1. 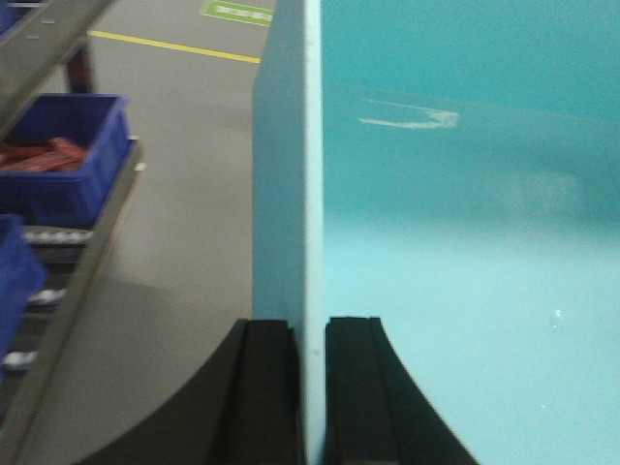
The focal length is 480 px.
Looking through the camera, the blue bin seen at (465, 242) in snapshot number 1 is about 24.0 cm away.
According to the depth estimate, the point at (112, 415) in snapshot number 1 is 122.6 cm from the camera.
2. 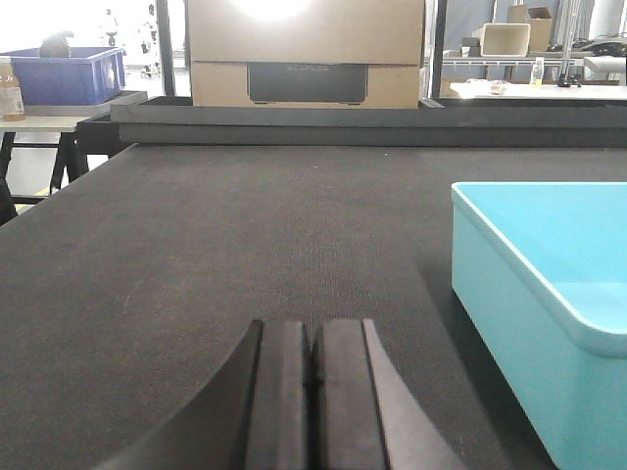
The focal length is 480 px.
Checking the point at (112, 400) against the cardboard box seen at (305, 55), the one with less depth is the point at (112, 400).
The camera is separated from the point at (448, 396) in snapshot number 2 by 32.3 cm.
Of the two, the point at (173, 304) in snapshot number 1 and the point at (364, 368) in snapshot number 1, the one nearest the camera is the point at (364, 368) in snapshot number 1.
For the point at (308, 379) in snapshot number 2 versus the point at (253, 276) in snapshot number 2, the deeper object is the point at (253, 276) in snapshot number 2.
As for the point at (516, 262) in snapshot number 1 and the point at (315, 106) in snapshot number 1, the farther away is the point at (516, 262) in snapshot number 1.
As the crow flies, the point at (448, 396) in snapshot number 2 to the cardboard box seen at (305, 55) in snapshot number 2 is 77.2 cm.
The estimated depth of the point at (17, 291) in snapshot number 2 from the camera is 45.2 cm.
